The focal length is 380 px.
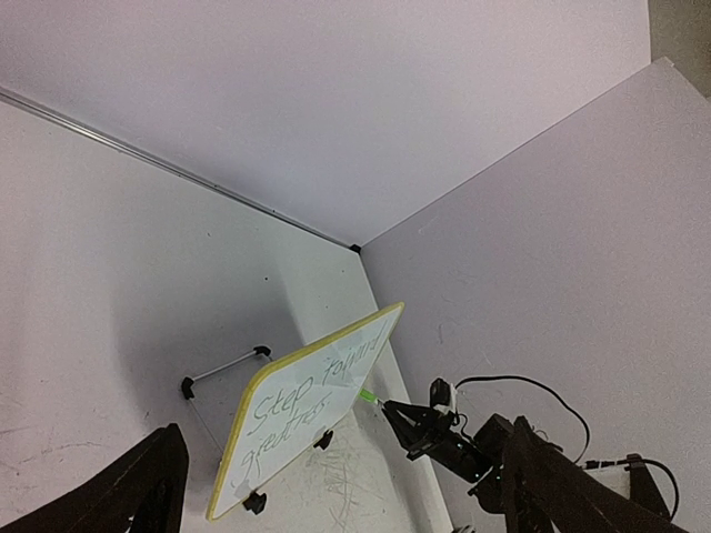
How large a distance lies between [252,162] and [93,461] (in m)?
0.531

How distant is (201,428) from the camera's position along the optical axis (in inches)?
14.86

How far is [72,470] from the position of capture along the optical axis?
9.35 inches

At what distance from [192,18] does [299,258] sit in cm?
47.3

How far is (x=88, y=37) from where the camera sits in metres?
0.352

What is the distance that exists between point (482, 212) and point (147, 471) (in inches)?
34.61

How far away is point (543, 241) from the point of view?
0.751 m

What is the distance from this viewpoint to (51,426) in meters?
0.243

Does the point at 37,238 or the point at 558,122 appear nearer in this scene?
the point at 37,238

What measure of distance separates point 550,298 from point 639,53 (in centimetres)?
63.3

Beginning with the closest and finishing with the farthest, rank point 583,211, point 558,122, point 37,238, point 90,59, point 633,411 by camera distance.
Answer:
point 37,238
point 90,59
point 633,411
point 583,211
point 558,122

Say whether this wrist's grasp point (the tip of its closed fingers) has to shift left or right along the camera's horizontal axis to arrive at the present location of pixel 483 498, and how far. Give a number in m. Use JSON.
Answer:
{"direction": "right", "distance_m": 0.215}

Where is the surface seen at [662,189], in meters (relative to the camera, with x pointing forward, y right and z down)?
(0.604, 0.678, -0.151)

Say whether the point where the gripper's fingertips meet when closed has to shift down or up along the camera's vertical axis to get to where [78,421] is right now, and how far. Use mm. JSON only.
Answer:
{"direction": "down", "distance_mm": 98}

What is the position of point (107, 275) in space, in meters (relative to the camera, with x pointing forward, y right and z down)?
(0.377, -0.275, 0.019)

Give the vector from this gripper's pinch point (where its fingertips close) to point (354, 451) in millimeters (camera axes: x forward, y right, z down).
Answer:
(470, 14, 260)

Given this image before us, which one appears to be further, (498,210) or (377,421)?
(498,210)

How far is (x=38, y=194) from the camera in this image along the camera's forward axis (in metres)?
0.336

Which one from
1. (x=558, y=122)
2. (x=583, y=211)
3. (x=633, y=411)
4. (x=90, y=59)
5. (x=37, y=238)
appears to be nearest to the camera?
(x=37, y=238)

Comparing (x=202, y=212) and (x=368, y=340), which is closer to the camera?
(x=368, y=340)

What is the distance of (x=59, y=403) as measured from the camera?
26.2 cm

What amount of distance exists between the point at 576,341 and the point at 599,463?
11.09 inches

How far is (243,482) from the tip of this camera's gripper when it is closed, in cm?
29.1

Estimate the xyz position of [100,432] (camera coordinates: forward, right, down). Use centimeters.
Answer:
(28.1, -23.3, 16.4)

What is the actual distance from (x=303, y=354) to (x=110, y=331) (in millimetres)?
227

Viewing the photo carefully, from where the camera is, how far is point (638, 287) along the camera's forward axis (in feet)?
1.981

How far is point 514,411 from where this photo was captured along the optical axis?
0.690 metres
